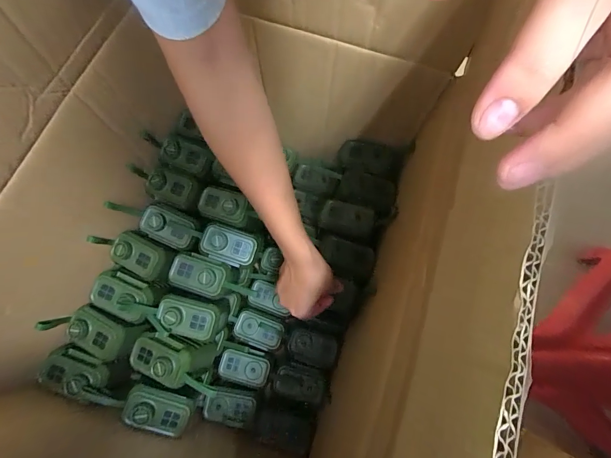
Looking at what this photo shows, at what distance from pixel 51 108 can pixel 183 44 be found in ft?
0.709

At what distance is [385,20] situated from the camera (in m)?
0.346

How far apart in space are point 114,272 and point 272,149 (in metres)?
0.335

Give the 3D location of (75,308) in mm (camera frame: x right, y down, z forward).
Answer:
(-328, 114, 474)

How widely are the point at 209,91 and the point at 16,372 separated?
43.6 cm

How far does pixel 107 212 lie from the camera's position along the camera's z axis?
1.580 ft

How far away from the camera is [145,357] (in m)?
0.453

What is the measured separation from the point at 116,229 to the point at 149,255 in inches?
2.72

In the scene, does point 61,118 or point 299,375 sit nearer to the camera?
point 61,118

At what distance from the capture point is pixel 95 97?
1.310 ft

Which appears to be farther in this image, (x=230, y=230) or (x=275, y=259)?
(x=275, y=259)

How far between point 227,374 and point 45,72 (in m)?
0.454

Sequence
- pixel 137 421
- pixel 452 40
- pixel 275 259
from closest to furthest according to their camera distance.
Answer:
pixel 452 40 → pixel 137 421 → pixel 275 259

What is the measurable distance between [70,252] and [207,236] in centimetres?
17.6

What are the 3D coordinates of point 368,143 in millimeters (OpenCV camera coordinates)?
(102, -138, 536)

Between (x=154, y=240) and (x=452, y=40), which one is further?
(x=154, y=240)

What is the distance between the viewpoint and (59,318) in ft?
1.477

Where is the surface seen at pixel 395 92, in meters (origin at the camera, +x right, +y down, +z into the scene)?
(0.118, -0.179, 0.436)

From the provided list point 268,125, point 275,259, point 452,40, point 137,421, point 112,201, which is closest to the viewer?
point 268,125

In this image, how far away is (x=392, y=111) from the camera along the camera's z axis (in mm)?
471

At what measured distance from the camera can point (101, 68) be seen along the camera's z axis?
0.393 meters

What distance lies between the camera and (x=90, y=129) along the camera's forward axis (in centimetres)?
41.0

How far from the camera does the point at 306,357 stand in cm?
53.7
